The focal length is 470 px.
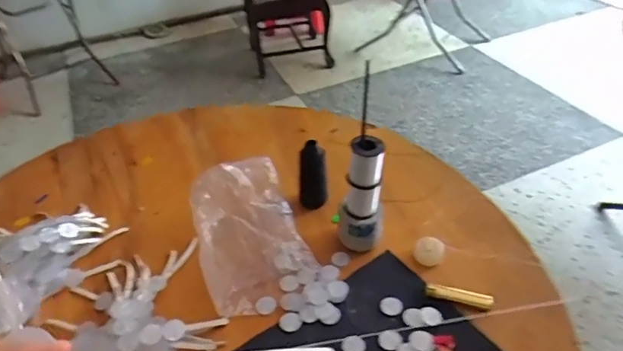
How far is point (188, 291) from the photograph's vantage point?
2.072ft

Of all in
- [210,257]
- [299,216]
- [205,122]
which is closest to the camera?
[210,257]

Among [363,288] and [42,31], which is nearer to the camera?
[363,288]

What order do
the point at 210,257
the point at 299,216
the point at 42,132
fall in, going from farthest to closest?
the point at 42,132 > the point at 299,216 > the point at 210,257

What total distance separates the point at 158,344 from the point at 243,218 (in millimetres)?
209

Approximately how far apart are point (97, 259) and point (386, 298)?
0.421m

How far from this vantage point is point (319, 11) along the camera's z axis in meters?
2.225

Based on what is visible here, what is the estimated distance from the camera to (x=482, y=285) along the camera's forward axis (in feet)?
1.996

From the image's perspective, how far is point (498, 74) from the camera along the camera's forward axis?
217.0 cm

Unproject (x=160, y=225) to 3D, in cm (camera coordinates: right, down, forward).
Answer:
(-23.7, 7.9, 73.6)

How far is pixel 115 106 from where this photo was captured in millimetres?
2167

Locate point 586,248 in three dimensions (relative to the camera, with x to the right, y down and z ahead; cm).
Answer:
(90.3, 24.0, 155.7)

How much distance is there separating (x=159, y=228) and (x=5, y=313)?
1.725 feet

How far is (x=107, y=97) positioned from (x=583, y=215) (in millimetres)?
2123

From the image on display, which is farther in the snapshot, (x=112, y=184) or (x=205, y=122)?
(x=205, y=122)

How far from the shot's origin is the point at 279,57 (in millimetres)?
2256

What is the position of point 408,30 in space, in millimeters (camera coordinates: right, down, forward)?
(491, -729, 2366)

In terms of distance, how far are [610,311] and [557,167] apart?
25.21 inches

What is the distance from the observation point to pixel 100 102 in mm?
2133

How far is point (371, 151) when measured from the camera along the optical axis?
22.73 inches

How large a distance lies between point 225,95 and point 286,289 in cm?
176.2

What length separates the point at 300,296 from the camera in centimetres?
61.2

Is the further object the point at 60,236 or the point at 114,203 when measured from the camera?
the point at 114,203
